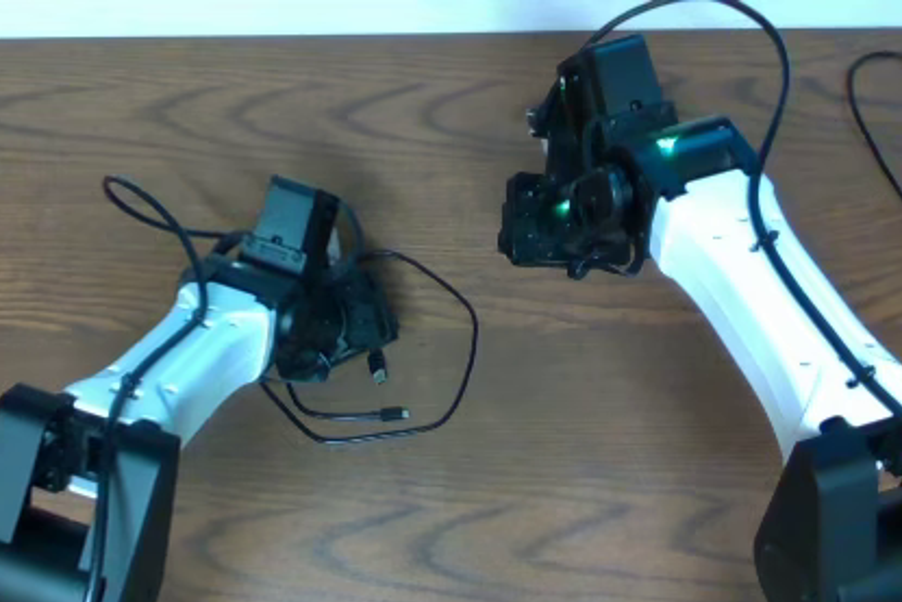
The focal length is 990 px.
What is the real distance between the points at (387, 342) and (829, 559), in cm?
43.2
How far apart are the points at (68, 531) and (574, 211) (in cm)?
42.1
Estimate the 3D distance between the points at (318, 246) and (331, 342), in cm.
9.5
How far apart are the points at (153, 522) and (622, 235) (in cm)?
38.8
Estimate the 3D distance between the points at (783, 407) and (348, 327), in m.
0.396
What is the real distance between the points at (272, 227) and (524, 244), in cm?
19.1
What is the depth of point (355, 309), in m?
0.827
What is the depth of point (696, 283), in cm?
56.8
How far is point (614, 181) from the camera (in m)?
0.596
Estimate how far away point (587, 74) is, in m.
0.661
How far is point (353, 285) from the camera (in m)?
0.829
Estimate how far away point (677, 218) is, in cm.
56.1
